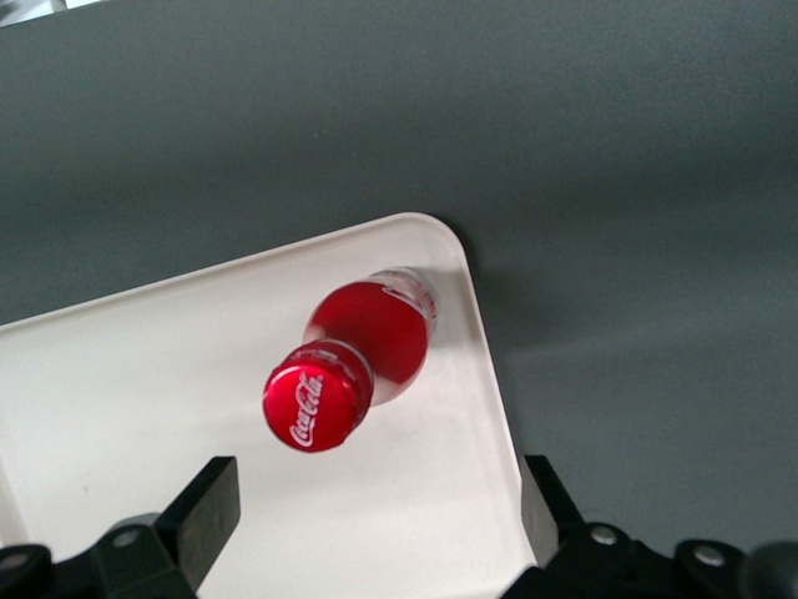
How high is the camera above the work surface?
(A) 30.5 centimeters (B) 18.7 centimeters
A
